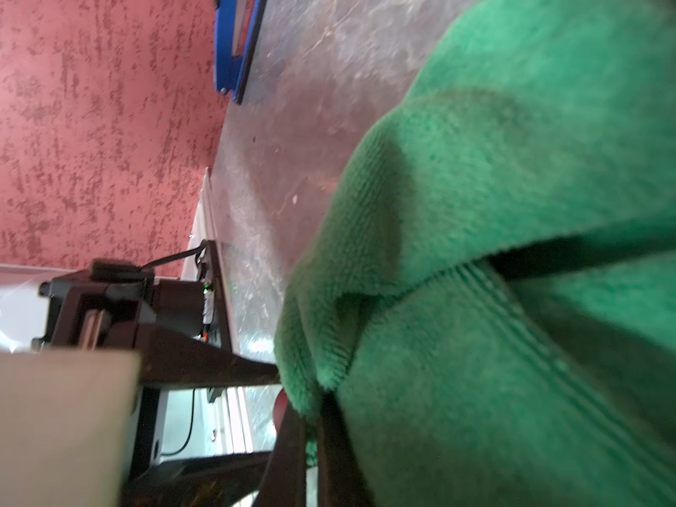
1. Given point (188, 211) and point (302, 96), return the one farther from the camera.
Point (188, 211)
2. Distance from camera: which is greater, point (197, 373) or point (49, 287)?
Point (49, 287)
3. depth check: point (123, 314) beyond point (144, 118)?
Nope
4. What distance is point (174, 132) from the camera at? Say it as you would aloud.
Forty-nine centimetres
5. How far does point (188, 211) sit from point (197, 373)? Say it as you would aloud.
Fifty-six centimetres
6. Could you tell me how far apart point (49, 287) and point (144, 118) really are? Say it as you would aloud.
Thirty-five centimetres
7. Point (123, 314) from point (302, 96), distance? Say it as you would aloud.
Eighteen centimetres
